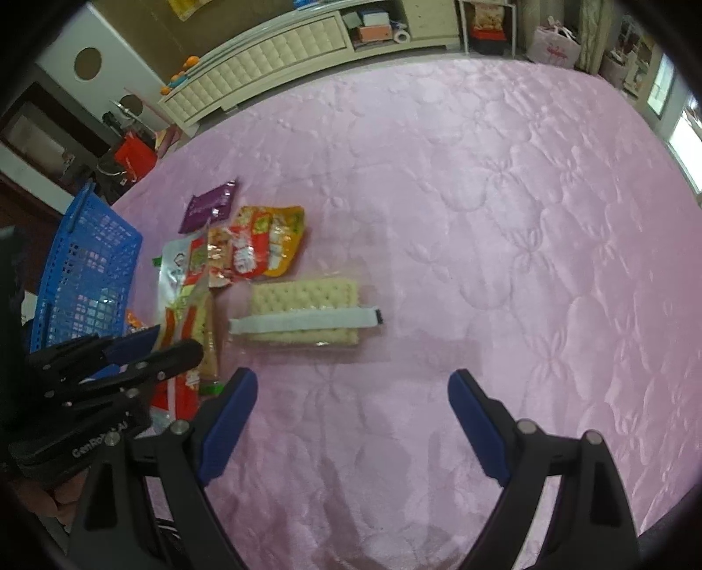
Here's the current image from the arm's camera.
Distance from camera to the spot at pixel (x=375, y=456) minus distance to the spot at pixel (x=237, y=432): what is it? 6.1 centimetres.
The spot at pixel (x=342, y=401) is how far from the camera? 16.0 centimetres.
5 centimetres: is the spot at pixel (x=578, y=343) farther than that from the camera? Yes.
In this picture, how far from the camera is the spot at pixel (x=276, y=372)? 17.8 centimetres.
What's the depth to the spot at pixel (x=407, y=77)? 24.0 centimetres.
Compute the depth of the spot at pixel (x=424, y=215) in camera coordinates. 18.1 centimetres.
